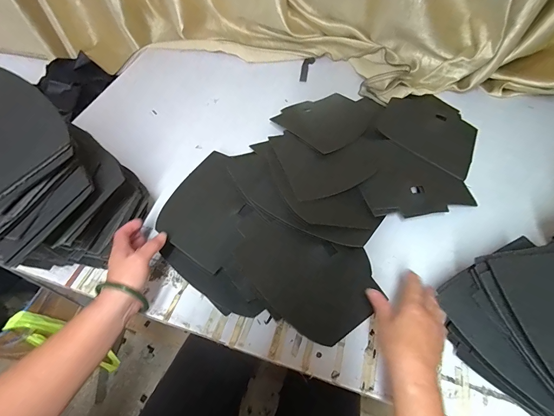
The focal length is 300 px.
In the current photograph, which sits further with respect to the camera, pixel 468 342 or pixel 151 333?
pixel 151 333

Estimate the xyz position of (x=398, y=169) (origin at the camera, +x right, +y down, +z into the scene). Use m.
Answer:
(0.249, -0.078, 0.620)

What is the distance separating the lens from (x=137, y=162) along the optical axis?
2.202ft

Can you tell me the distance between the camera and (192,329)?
0.485 m

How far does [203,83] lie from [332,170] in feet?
1.507

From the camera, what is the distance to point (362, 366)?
450 mm

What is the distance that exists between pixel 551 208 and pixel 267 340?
0.576 metres

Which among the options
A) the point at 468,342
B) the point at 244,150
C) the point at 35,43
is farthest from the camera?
the point at 35,43

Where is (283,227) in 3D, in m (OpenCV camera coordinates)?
(0.011, 0.034, 0.516)

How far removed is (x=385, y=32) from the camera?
0.773 meters

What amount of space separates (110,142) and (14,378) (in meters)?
0.500

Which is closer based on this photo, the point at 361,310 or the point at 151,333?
the point at 361,310

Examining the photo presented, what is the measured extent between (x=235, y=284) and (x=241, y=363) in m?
0.187

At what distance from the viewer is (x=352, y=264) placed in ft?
1.714

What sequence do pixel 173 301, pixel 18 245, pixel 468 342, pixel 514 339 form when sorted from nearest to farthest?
pixel 18 245 → pixel 514 339 → pixel 468 342 → pixel 173 301

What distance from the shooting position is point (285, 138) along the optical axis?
2.151ft

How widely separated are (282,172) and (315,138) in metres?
0.135

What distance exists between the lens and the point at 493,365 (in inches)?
16.21

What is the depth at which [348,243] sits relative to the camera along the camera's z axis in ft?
1.721

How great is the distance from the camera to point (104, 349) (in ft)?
1.259

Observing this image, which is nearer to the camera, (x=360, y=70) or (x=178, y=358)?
(x=178, y=358)

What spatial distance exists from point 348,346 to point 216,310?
21.6cm

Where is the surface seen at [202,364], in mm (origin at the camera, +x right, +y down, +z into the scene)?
(-134, 281, 549)
